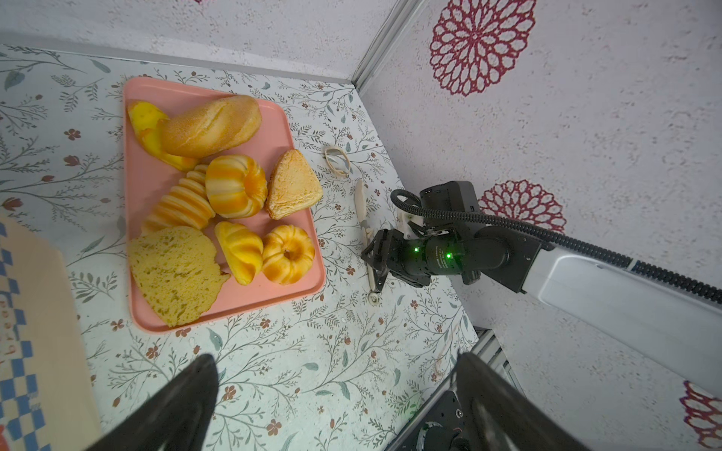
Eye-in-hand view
Prompt: Point to any fake bread.
Response: (235,191)

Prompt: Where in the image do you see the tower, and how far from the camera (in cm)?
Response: I don't see any tower in this image.

Prompt: How far into the scene is the pink tray, counting from the camera? In cm, please.
Response: 35.3 cm

Prompt: Check which of pixel (609,127) and pixel (412,104) is farther from the camera.
Response: pixel (412,104)

Prompt: depth from camera for pixel (412,402)
In cm, please.
Response: 44.7 cm

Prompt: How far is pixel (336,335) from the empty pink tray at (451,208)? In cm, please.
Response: I can't see the empty pink tray here.

